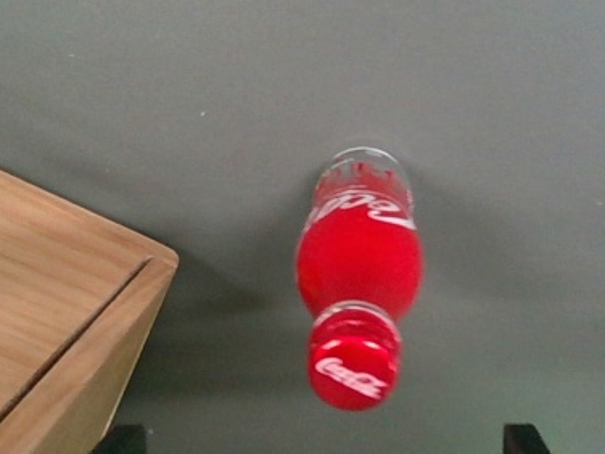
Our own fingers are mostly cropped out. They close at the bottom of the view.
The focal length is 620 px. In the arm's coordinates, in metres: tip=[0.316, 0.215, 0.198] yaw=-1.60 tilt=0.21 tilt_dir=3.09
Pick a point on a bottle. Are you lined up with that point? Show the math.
Bottle: pixel (358, 256)
Where the gripper would land: (323, 377)
Gap right in the image ≈ 0.011 m
Gap up in the image ≈ 0.016 m
Image right, in the arm's axes = (cos(yaw), sin(yaw)) = (cos(-1.60), sin(-1.60)) = (-0.029, -1.000)
Image up, in the arm's axes = (-sin(yaw), cos(yaw)) = (1.000, -0.029)
Move = gap right × image right + gap up × image up = 0.011 × (-0.029, -1.000) + 0.016 × (1.000, -0.029) = (0.016, -0.011) m
New position = tip + move = (0.316, 0.215) + (0.016, -0.011) = (0.332, 0.204) m
Length of the move = √(0.016² + (-0.011)²) = 0.019 m
Lined up (within 0.02 m)? 0.019 < 0.02, so yes
